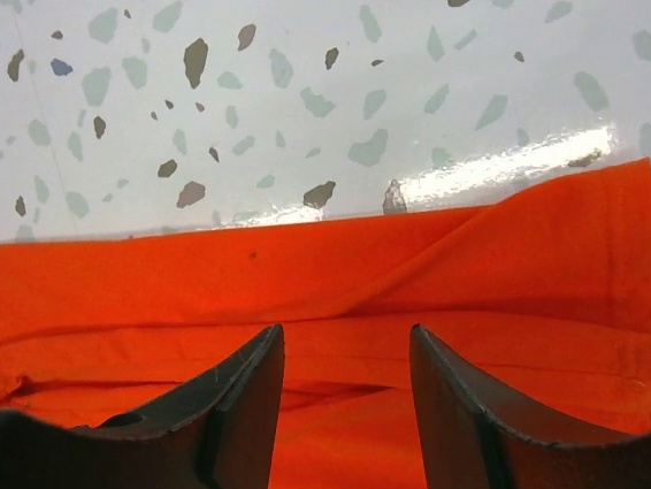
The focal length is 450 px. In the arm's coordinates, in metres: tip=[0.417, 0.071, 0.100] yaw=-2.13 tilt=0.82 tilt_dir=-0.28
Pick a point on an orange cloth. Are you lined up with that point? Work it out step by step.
Orange cloth: at (538, 284)
Where the gripper would land if it went straight down: (391, 305)
Gap right in the picture ≈ 0.067 m
Gap up in the picture ≈ 0.011 m
Picture right, in the arm's axes = (cos(yaw), sin(yaw)) = (cos(-2.13), sin(-2.13)) = (-0.531, -0.848)
Picture up, in the arm's axes = (-sin(yaw), cos(yaw)) = (0.848, -0.531)
Move = gap right × picture right + gap up × picture up = 0.067 × (-0.531, -0.848) + 0.011 × (0.848, -0.531) = (-0.026, -0.063) m
New position = tip + move = (0.417, 0.071) + (-0.026, -0.063) = (0.391, 0.008) m
Distance to move = √((-0.026)² + (-0.063)²) = 0.068 m
Lined up (within 0.02 m)? 0.068 ≥ 0.02, so no
